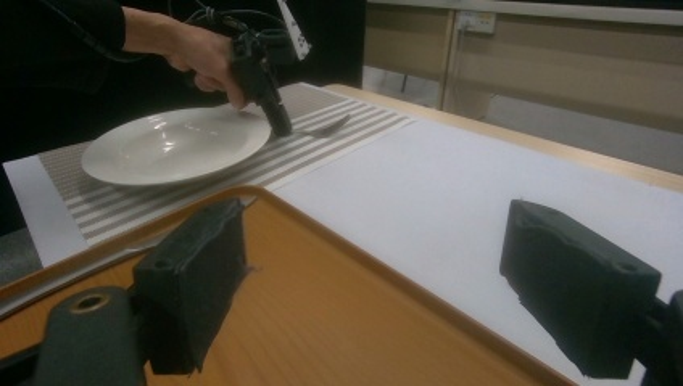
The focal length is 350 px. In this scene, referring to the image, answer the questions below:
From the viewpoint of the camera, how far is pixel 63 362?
0.147ft

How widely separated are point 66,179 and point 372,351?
40.9 cm

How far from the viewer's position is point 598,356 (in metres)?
0.07

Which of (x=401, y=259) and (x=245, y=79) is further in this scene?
(x=245, y=79)

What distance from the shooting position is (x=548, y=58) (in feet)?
3.84

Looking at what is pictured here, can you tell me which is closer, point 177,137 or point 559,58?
point 177,137

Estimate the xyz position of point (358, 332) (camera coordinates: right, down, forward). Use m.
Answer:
(0.012, 0.092, 0.231)

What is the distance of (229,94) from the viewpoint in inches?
17.47

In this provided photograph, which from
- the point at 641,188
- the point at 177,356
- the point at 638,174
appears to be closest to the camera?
the point at 177,356

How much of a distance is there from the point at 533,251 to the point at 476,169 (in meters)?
0.36

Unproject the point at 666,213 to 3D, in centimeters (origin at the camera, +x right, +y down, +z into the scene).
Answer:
(32.1, 2.0, 34.4)

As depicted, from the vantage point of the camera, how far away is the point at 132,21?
0.37 m

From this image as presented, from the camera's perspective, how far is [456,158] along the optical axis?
443mm

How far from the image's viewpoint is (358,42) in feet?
3.74

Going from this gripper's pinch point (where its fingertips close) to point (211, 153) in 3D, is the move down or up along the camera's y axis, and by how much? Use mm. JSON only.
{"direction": "up", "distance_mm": 56}

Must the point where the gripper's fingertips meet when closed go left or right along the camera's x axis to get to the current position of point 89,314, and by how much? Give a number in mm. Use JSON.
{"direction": "left", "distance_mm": 48}

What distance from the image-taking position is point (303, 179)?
15.90 inches

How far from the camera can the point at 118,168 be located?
0.39 m

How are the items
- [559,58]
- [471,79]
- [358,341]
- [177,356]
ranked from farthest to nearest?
[471,79], [559,58], [358,341], [177,356]

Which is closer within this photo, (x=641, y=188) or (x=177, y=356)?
(x=177, y=356)

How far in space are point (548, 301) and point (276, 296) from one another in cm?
20.6

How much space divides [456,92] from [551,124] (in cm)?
38.1

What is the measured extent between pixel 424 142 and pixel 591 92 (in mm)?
979

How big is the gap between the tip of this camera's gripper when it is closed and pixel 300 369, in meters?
0.14

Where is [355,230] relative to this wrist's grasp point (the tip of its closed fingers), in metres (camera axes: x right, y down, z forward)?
(0.004, 0.029, 0.213)

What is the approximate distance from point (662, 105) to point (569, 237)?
1331 mm

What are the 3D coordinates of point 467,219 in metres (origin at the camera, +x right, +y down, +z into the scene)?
(0.122, 0.026, 0.337)
